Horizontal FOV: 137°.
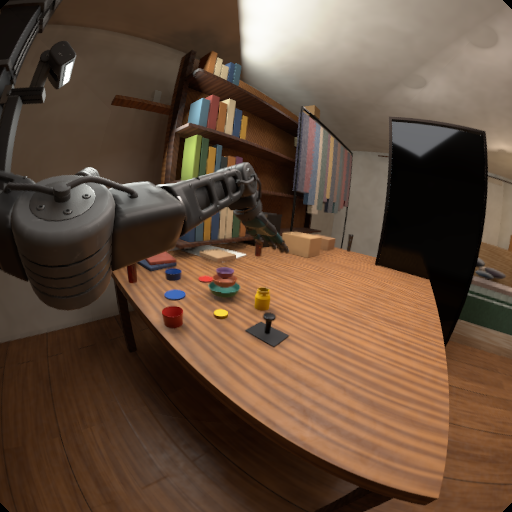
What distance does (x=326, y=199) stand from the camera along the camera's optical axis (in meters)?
2.757

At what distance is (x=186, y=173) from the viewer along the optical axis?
1.464 meters

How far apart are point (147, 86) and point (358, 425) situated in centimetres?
273.3

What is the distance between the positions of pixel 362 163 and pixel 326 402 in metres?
5.977

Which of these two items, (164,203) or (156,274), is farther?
(156,274)

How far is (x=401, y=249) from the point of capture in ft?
5.442

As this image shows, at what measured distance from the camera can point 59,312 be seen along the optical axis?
137.6 cm

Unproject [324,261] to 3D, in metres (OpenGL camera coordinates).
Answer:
(0.595, -0.048, -1.795)

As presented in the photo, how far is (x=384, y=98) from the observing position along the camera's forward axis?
6.729 ft

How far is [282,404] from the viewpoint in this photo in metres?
0.425

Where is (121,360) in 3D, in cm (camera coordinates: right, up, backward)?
(-105.4, -81.9, -130.9)

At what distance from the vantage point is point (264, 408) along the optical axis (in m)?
0.411

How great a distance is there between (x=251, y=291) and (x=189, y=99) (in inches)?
64.71

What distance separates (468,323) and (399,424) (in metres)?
2.527

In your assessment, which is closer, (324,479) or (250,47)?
(324,479)

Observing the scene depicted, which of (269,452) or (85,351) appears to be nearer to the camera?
(269,452)

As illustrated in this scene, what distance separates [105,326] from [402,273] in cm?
285.7

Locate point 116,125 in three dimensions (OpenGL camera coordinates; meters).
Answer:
(-1.291, 1.208, -1.426)

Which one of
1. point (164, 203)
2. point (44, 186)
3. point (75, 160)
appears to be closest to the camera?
point (44, 186)

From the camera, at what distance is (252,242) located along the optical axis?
2.126 metres

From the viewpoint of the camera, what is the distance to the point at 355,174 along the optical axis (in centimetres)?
511.7

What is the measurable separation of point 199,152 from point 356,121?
3.342 m

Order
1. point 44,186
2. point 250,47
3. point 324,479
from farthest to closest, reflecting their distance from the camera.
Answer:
point 250,47, point 324,479, point 44,186
